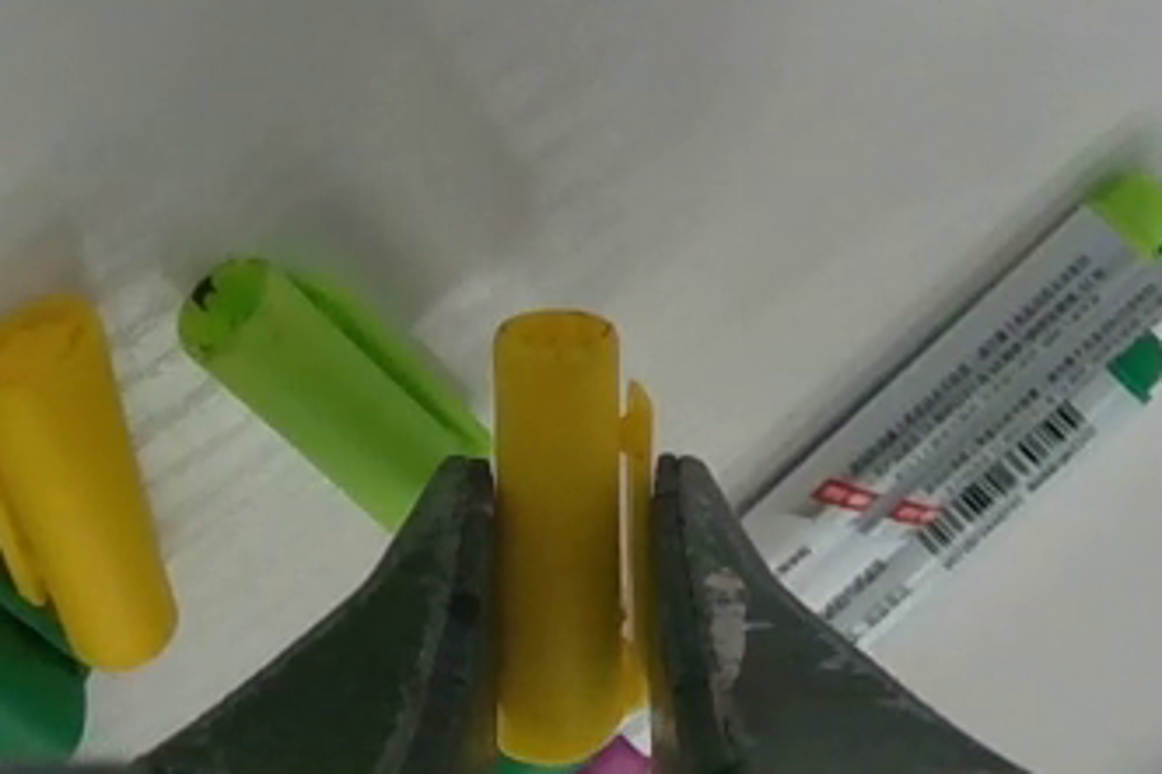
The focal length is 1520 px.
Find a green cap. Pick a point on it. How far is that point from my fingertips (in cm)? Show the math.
Where the fingertips would meet: at (578, 481), depth ~ 14.9 cm
Green cap: at (292, 341), depth ~ 13.6 cm
Ahead = object depth - fingertip depth = 13.6 - 14.9 = -1.3 cm
Right of the fingertips ~ -2.6 cm
Down from the fingertips ~ -1.4 cm
Total distance = sqrt(ahead**2 + right**2 + down**2) = sqrt((-1.3)**2 + (-2.6)**2 + (-1.4)**2) = 3.2 cm
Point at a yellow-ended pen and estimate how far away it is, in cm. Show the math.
Pixel: (568, 418)
Edge pixels: (572, 313), (572, 761)
Span in the image = 761 - 313 = 448 px
True span ~ 4.0 cm
Distance from the camera = focal length * true span / span in the image = 1520 * 4.0 / 448 = 13.6 cm
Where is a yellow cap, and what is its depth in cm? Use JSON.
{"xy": [33, 394], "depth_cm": 12.7}
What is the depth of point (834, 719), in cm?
8.4
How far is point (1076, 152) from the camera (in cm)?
17.7
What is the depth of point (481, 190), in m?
0.14
